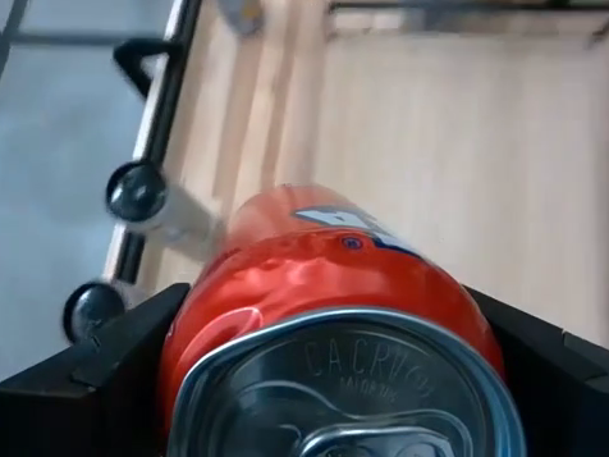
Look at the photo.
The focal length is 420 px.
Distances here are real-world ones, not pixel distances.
Tell me how far it is between the spot at pixel (x=81, y=204) and the spot at pixel (x=536, y=183).

roughly 1504 mm

Give me the range from the camera to the spot at pixel (x=187, y=224).

roughly 366 mm

Length of the straight line joining the spot at pixel (x=440, y=364) and the spot at pixel (x=568, y=434)?

roughly 23 mm

What's the camera depth reading for the spot at pixel (x=566, y=264)?

roughly 283 mm

Could you check which is nearer to the camera, the spot at pixel (x=568, y=434) or the spot at pixel (x=4, y=186)?

the spot at pixel (x=568, y=434)

Where along the depth axis is the spot at pixel (x=81, y=204), counting from the camera?

roughly 1446 mm

